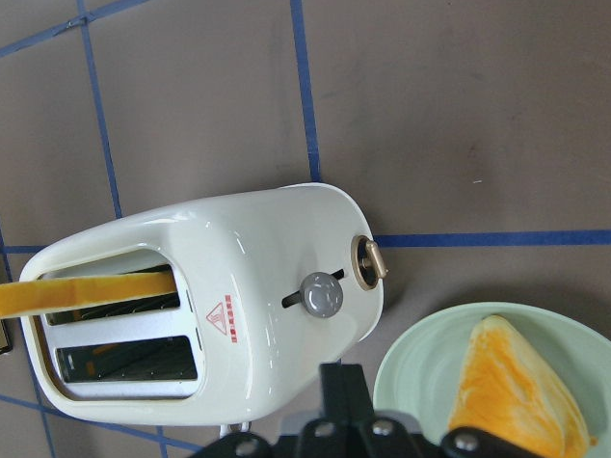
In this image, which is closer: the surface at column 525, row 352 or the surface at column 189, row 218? The surface at column 189, row 218, I think.
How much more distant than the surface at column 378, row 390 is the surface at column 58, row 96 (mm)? 135 mm.
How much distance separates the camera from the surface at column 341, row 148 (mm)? 361 mm or so.
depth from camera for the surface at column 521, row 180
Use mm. It's roughly 306 mm from the lens.
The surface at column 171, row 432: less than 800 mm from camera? yes
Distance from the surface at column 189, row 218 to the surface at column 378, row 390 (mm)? Just about 222 mm.
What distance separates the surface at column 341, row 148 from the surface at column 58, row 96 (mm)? Just about 345 mm.
